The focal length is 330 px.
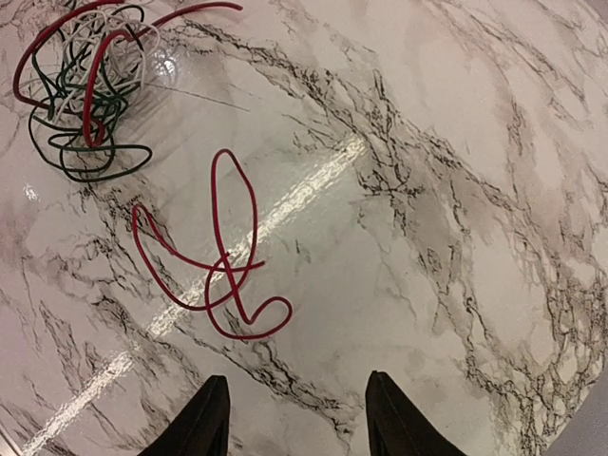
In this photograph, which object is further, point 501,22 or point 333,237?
point 501,22

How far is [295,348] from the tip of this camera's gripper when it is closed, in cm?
7.0

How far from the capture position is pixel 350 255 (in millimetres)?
168

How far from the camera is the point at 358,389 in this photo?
16.2cm

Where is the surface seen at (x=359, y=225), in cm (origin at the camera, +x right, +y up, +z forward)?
(3.3, 0.0, 17.0)

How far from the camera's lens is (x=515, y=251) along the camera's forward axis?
17.3 centimetres

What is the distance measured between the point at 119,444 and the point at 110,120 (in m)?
0.20

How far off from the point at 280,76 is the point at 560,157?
20.5 centimetres

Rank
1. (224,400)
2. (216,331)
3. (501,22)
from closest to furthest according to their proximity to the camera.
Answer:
(224,400) < (216,331) < (501,22)

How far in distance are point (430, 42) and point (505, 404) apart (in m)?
0.25

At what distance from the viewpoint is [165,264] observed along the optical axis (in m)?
0.16

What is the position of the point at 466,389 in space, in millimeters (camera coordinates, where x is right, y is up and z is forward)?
(104, -99, 164)

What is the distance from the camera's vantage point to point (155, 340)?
0.16m

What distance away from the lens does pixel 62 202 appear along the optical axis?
163mm

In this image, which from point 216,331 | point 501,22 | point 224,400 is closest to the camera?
point 224,400

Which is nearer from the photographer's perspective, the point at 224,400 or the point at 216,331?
the point at 224,400

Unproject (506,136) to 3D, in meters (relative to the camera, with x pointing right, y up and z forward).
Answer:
(0.138, 0.059, 0.180)

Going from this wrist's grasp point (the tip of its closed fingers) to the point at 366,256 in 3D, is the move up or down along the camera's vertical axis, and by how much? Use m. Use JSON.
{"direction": "up", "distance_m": 0.035}

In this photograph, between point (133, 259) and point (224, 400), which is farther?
point (133, 259)

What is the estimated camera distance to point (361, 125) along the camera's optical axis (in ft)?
0.57

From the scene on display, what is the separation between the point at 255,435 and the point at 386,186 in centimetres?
15.6

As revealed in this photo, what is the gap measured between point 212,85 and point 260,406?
182mm

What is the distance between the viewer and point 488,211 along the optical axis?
0.17m

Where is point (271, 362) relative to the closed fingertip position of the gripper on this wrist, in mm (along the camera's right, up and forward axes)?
(-14, -20, 68)

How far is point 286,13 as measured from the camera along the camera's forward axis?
0.18 m

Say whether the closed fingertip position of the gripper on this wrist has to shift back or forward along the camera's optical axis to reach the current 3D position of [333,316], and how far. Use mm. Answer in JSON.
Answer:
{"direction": "forward", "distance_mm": 71}

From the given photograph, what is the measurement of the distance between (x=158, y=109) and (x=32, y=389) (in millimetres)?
202
